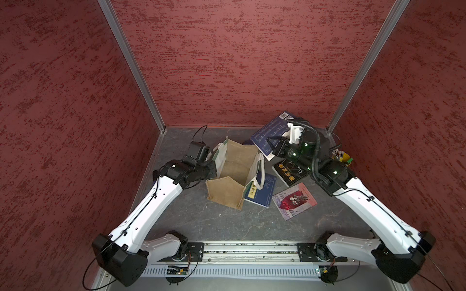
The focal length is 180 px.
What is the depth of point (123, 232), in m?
0.398
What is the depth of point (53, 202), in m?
0.533
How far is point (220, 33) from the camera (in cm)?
79.7
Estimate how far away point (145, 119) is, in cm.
106.7
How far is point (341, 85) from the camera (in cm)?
101.2
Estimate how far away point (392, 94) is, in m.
0.769
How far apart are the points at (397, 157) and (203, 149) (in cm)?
80.8
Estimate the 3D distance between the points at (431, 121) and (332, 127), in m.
0.622
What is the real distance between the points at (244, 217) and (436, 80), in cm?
90.3
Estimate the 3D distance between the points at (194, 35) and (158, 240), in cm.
84.4
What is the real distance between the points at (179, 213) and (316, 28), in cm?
107.2
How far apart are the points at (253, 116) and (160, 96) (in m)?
0.594
